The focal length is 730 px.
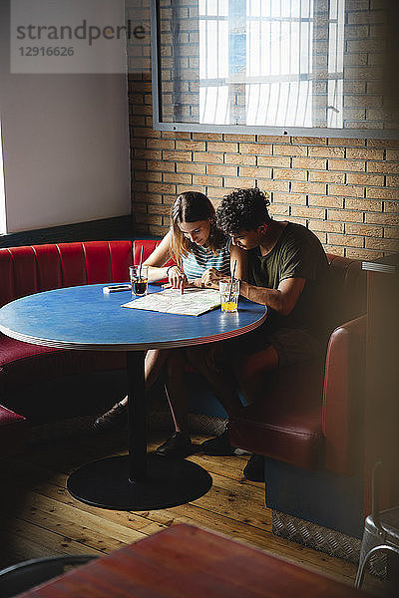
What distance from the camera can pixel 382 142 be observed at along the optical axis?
3361 mm

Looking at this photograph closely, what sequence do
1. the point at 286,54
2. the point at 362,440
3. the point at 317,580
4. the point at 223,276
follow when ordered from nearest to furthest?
1. the point at 317,580
2. the point at 362,440
3. the point at 223,276
4. the point at 286,54

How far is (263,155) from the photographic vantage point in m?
3.79

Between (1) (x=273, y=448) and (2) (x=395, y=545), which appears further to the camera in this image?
(1) (x=273, y=448)

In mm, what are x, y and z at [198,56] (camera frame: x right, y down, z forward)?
(-8, -1292, 3896)

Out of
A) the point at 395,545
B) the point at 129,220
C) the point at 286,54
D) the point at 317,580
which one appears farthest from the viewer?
the point at 129,220

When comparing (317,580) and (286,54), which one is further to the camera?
(286,54)

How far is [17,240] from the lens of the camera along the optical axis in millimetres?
3816

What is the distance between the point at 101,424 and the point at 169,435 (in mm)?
332

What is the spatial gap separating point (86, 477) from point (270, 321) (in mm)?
954

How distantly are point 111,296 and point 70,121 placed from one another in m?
1.53

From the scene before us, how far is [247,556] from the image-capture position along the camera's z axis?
97 cm

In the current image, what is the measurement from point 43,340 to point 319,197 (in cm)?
181

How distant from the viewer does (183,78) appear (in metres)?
3.99

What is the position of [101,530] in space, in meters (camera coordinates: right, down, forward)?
(-0.34, 0.80, 2.54)

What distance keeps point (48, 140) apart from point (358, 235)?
5.69ft

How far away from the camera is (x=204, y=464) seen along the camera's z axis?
305 centimetres

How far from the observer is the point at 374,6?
0.45 m

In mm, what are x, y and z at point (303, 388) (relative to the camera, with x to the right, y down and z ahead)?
(382, 327, 2688)

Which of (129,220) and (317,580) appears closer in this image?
(317,580)

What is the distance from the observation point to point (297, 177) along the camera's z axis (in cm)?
368

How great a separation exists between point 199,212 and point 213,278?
27 centimetres

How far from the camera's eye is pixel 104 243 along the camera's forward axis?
372cm
